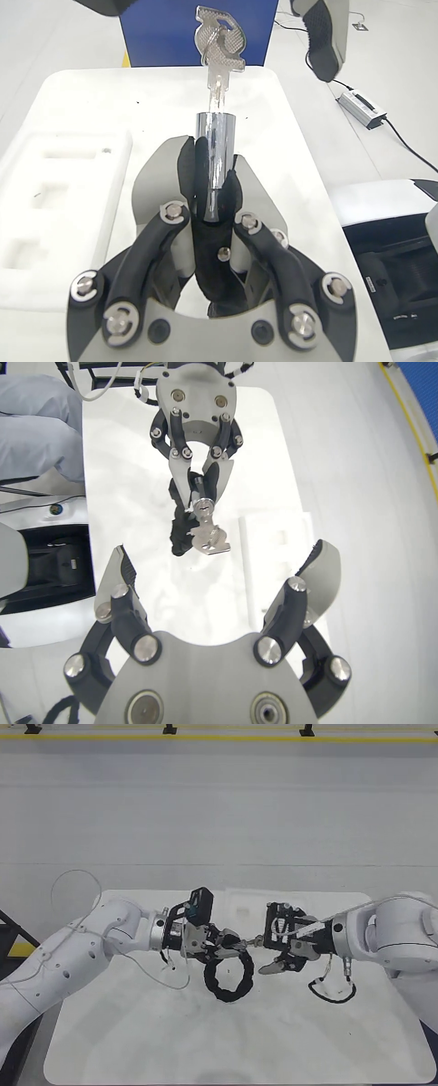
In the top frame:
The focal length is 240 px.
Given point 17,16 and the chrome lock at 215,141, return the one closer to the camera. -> The chrome lock at 215,141.
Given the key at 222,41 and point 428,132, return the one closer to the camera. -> The key at 222,41.
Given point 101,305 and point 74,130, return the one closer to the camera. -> Point 101,305.
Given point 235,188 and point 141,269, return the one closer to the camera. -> Point 141,269.
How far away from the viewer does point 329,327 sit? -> 2.6 inches.
